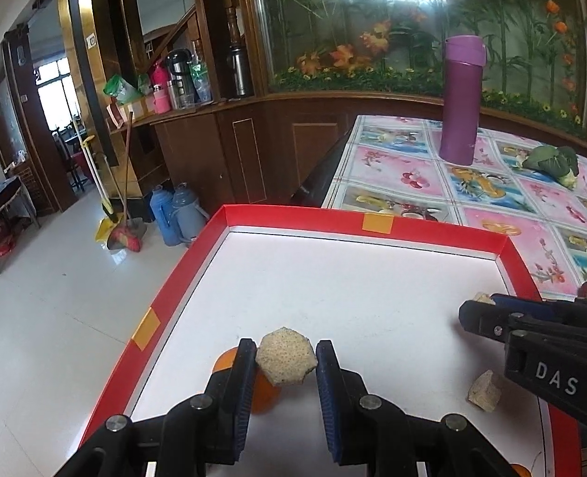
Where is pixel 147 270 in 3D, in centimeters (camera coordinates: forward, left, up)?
(150.0, 84.6, -16.5)

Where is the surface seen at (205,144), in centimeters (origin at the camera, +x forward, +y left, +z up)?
(137.4, 44.6, 49.2)

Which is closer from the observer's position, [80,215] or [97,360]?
[97,360]

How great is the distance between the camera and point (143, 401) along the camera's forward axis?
0.131 meters

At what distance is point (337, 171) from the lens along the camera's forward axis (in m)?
0.364

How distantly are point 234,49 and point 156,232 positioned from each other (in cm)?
126.7

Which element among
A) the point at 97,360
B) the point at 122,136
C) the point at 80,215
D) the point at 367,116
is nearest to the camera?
the point at 367,116

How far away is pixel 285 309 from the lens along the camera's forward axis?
18.5cm

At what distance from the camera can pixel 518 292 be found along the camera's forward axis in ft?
0.567

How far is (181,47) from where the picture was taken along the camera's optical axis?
1.466 meters

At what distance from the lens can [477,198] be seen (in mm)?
315

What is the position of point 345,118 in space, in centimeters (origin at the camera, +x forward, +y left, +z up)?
(124.8, -24.0, 56.8)

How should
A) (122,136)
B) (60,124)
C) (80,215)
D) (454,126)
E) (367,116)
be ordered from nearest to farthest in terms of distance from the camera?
1. (454,126)
2. (367,116)
3. (122,136)
4. (80,215)
5. (60,124)

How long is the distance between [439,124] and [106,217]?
2.286 m

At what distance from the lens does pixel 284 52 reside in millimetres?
1219

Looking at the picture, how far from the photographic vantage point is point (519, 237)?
0.814 ft

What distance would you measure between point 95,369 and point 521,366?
1.439 meters

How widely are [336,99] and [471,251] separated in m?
1.183

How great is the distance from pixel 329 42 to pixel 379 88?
321 mm

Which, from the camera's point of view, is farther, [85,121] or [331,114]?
[85,121]

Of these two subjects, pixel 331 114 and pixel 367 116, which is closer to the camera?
pixel 367 116

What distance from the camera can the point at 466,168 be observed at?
15.60 inches

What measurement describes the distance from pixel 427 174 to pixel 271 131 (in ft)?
3.837
